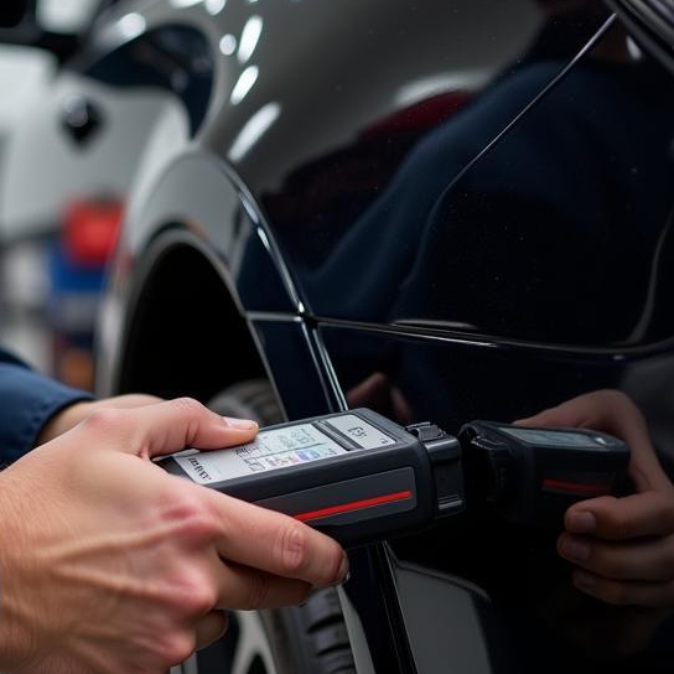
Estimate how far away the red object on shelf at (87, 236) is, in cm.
162.6
